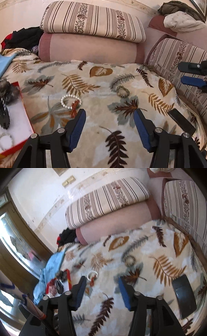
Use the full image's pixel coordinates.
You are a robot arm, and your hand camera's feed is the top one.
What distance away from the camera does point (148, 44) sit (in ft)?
2.430

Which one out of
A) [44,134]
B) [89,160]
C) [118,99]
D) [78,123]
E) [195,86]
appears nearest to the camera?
[78,123]

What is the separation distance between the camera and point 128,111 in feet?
1.104

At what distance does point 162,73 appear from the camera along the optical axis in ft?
2.055

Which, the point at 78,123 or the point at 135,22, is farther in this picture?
the point at 135,22

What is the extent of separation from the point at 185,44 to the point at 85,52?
678 millimetres

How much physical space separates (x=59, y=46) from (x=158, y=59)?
711mm

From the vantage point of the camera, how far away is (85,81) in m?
0.433

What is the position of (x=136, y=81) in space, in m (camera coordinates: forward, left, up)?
(0.509, -0.175, 0.012)

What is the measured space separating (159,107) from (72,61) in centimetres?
55.4

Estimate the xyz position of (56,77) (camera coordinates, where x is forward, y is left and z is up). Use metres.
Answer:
(0.412, 0.213, 0.028)

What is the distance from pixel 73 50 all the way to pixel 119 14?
1.459ft

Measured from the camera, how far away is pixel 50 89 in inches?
13.39

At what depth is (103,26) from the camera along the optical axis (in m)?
0.543

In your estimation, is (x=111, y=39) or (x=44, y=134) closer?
(x=44, y=134)

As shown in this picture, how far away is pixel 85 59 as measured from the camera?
0.635 meters

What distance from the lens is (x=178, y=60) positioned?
19.74 inches
